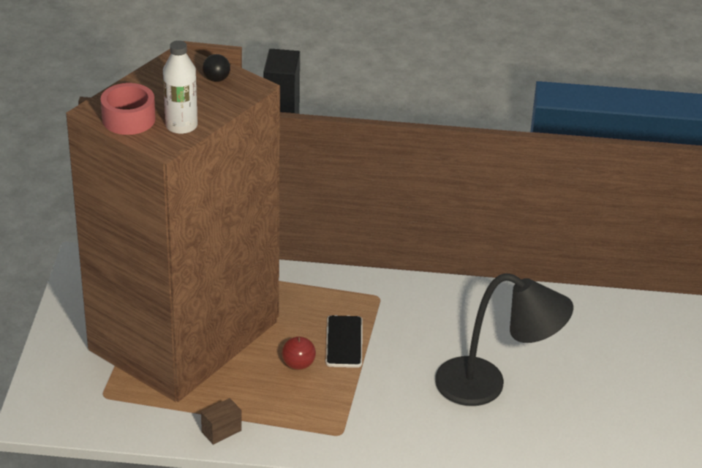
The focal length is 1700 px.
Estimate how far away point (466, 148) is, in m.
3.865
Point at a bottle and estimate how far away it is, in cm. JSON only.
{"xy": [180, 90], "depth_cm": 305.8}
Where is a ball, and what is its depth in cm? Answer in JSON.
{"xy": [216, 67], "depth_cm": 321.4}
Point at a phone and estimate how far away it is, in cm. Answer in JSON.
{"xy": [344, 341], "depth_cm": 355.6}
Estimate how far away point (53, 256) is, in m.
4.856
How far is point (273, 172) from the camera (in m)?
3.348
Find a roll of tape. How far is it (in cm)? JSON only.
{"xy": [126, 100], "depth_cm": 316.5}
